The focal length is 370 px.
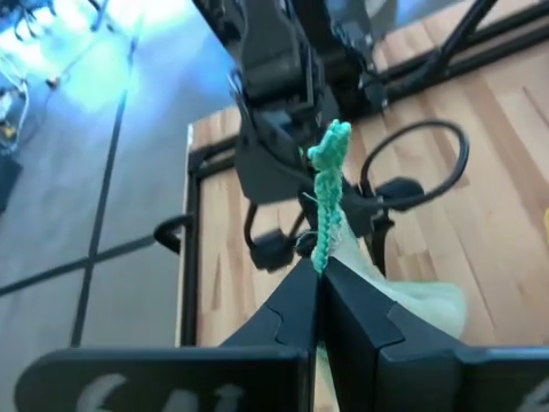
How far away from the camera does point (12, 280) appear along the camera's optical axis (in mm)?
2439

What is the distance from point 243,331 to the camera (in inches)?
2.51

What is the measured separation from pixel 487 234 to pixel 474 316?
11.6 centimetres

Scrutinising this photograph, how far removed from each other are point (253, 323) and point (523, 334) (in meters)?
0.492

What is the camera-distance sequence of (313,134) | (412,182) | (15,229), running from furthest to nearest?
(15,229) → (412,182) → (313,134)

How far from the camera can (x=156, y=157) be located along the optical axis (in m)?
2.394

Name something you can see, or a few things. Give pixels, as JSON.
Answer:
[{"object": "towel", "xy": [414, 308]}]

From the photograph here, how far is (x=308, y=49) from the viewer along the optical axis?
0.361 meters

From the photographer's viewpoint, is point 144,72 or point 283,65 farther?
point 144,72

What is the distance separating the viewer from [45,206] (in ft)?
8.921

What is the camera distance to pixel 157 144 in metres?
2.455

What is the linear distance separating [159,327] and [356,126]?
1423mm

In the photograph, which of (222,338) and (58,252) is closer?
(222,338)

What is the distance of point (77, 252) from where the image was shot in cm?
227.7

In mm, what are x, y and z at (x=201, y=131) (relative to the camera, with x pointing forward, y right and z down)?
(906, -177, -182)

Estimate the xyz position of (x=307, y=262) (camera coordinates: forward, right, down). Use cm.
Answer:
(10.1, 0.9, 1.6)

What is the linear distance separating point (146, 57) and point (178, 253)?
9.420ft

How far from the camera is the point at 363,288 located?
81mm
